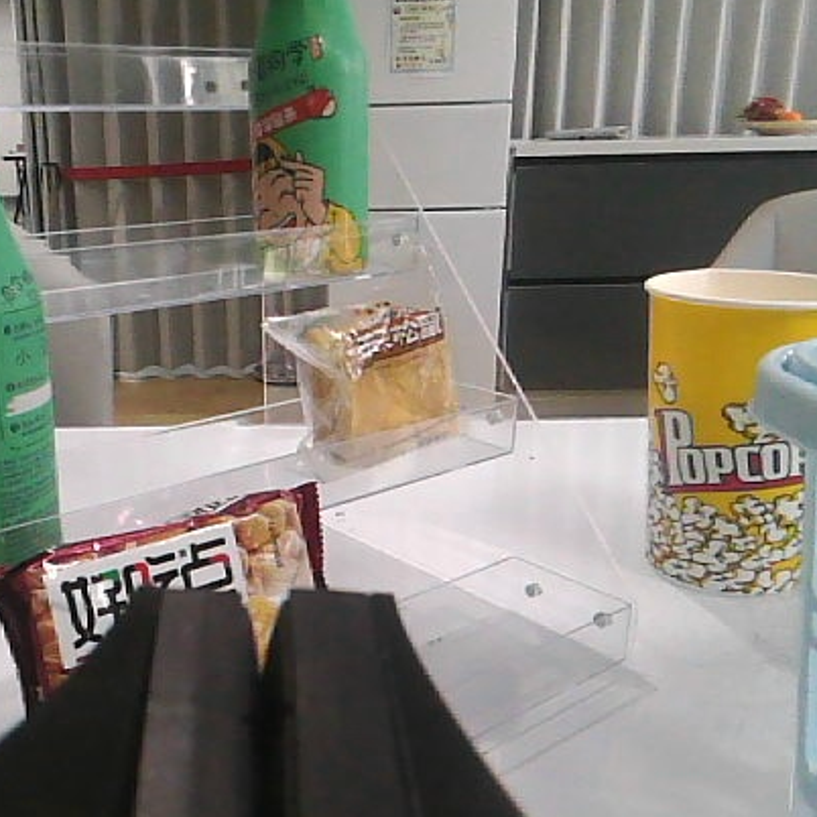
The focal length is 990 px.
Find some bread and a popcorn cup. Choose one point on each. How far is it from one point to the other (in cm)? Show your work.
Bread: at (374, 372), depth ≈ 49.6 cm
Popcorn cup: at (732, 431), depth ≈ 55.6 cm
Gap across the image ≈ 20.7 cm
Depth gap = 55.6 - 49.6 = 6.0 cm
Distance = √(gap across the image² + depth gap²) = √(20.7² + 6.0²) = 21.6 cm
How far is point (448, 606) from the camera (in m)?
0.586
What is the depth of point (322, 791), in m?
0.077
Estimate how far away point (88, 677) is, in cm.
9.3
